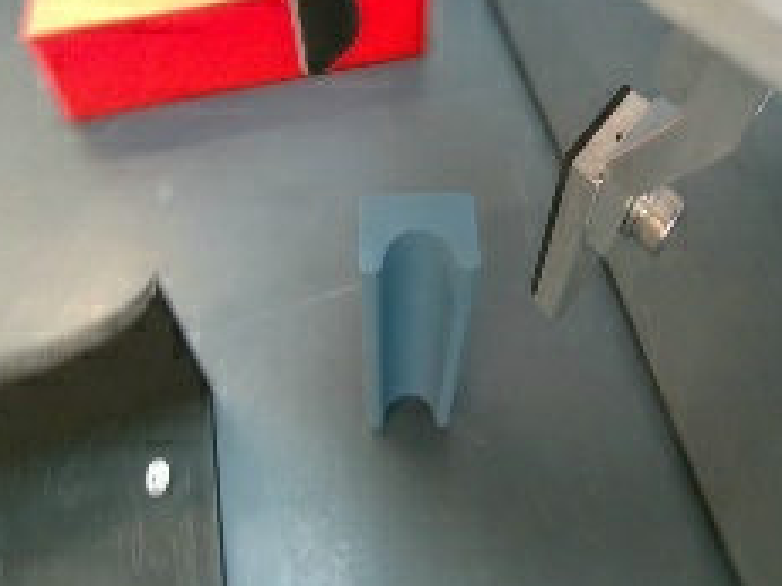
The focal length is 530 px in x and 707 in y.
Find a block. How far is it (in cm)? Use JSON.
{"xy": [418, 252], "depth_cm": 17.9}
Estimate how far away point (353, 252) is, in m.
0.288
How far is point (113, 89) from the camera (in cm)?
31.8
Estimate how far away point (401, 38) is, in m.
0.346
